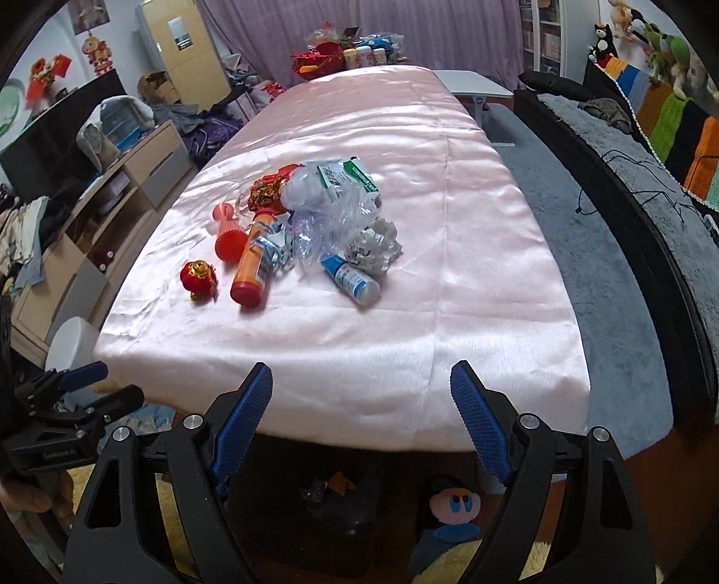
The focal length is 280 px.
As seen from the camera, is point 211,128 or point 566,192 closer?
point 566,192

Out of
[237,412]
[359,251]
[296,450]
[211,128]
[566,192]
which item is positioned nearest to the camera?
[237,412]

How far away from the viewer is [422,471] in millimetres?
435

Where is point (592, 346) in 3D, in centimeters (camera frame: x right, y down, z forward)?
(54.8, 11.9, 46.9)

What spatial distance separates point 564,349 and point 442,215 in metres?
0.16

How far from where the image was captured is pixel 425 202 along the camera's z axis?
254 millimetres

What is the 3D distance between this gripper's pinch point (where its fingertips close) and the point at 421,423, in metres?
0.06

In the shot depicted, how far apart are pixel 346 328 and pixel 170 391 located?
0.571 feet

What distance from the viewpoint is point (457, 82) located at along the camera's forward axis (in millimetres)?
934

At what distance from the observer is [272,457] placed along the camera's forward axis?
0.47 meters

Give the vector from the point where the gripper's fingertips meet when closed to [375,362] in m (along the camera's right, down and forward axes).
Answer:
(0.009, 0.006, 0.043)

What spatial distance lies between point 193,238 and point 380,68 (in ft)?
2.75

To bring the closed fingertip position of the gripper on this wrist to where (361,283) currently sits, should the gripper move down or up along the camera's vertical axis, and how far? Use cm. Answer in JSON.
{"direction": "up", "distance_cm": 4.5}

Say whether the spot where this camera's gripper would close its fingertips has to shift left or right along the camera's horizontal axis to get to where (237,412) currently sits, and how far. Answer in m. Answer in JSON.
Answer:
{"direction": "left", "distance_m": 0.040}

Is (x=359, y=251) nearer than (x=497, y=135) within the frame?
Yes

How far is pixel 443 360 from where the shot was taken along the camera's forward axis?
16.2 centimetres

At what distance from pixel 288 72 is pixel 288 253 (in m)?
2.53

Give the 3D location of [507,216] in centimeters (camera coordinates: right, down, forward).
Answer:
(13.8, -7.4, 22.4)

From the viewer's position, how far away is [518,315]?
6.61 inches

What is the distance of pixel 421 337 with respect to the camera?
0.17m

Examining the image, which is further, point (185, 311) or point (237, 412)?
point (185, 311)

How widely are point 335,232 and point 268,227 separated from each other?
0.228 ft

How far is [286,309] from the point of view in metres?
0.21

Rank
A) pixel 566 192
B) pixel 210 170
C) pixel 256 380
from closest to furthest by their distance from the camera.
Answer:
pixel 256 380 → pixel 210 170 → pixel 566 192

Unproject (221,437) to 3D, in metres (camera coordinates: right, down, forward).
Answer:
(-0.040, 0.041, 0.065)

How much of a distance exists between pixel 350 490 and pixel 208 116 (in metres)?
2.27

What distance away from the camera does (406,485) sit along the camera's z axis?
422 mm
